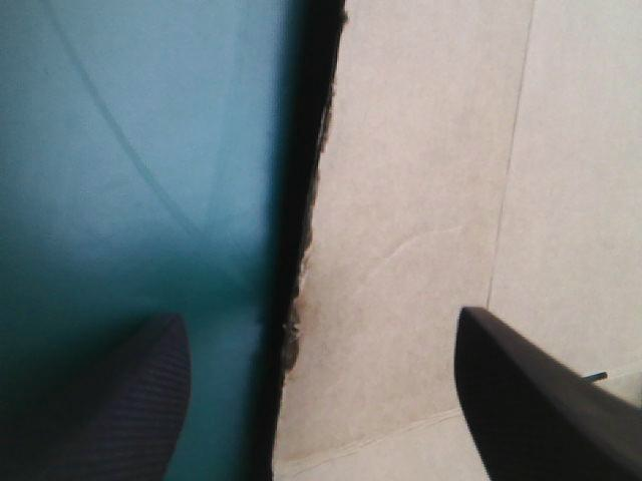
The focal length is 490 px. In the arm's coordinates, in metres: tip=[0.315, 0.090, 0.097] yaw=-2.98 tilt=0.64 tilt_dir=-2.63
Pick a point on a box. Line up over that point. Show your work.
Box: pixel (421, 200)
Where the gripper would land: (260, 311)
Error right in the picture ~ 0.070 m
Error up in the picture ~ 0.026 m
Picture right, in the arm's axes = (cos(yaw), sin(yaw)) = (cos(-2.98), sin(-2.98)) = (-0.987, -0.161)
Picture up, in the arm's axes = (-sin(yaw), cos(yaw)) = (0.161, -0.987)
Move = error right * picture right + error up * picture up = 0.070 * (-0.987, -0.161) + 0.026 * (0.161, -0.987) = (-0.065, -0.037) m
New position = tip + move = (0.315, 0.090) + (-0.065, -0.037) = (0.250, 0.053) m
Length of the move = sqrt((-0.065)**2 + (-0.037)**2) = 0.075 m
Lined up before moving (within 0.02 m)? 0.075 >= 0.02, so no
